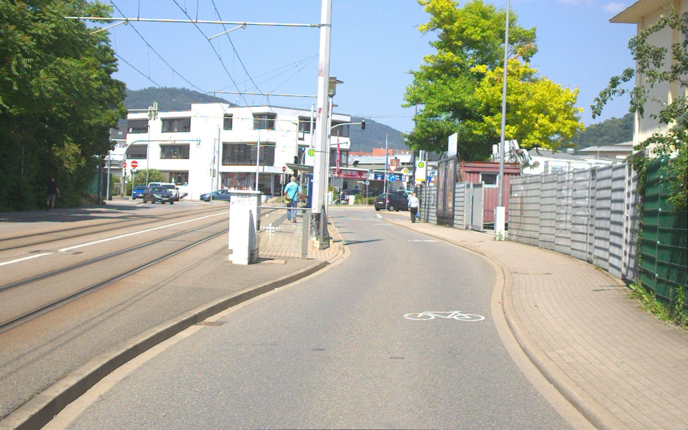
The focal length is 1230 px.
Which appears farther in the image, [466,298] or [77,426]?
[466,298]

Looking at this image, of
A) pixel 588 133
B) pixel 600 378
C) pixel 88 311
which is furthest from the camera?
pixel 588 133

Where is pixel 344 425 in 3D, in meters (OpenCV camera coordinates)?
(0.02, 1.38, 7.95)

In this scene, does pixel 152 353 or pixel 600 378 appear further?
pixel 152 353

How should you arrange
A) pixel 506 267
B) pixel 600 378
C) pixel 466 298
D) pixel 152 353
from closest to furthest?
pixel 600 378 → pixel 152 353 → pixel 466 298 → pixel 506 267

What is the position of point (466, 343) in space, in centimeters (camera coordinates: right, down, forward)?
(127, 134, 1244)

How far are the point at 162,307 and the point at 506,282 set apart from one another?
8.28 meters

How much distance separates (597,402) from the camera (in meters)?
8.57

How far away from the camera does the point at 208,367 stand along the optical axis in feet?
34.1

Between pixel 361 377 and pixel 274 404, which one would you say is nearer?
pixel 274 404

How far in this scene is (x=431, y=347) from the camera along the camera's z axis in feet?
39.4

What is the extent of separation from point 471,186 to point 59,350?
147 ft

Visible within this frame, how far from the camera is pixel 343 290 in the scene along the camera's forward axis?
62.3ft

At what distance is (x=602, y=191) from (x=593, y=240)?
1.47 m

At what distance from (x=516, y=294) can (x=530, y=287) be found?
160 centimetres

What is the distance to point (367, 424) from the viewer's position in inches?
316

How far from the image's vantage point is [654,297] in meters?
15.6

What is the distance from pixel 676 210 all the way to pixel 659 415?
6966 mm

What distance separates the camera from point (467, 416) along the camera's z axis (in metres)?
8.35

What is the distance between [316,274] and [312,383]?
12486mm

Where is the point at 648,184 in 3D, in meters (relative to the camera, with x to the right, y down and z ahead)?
(4.62, -0.39, 18.45)

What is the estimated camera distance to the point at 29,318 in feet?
40.8

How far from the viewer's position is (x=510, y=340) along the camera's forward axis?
12718 millimetres
